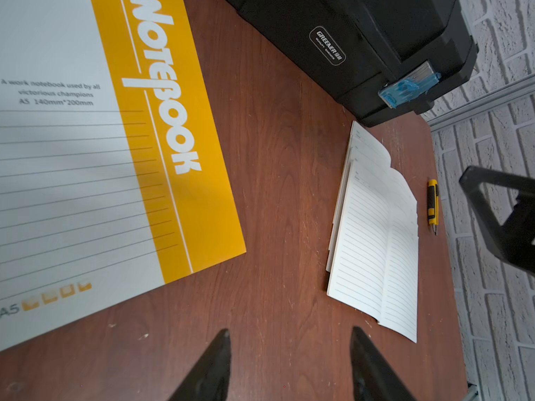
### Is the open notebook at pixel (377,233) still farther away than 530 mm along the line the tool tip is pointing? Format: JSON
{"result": false}

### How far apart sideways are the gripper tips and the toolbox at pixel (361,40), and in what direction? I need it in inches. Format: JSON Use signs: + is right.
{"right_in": 3.3}

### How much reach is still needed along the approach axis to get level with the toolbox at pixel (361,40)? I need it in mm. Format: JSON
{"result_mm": 278}

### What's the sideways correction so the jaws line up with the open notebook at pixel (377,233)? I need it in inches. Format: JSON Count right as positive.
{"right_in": 5.6}

